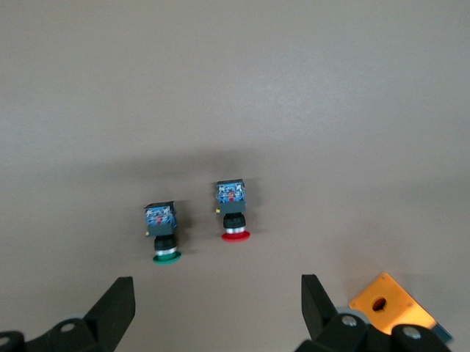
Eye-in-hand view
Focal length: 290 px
The axial distance from the jaws to the squarer dark base block located at column 231, row 193 is 20.1 cm.
Lining my fingers up with the squarer dark base block located at column 231, row 193 takes a sideways move of 0.6 cm to the right.
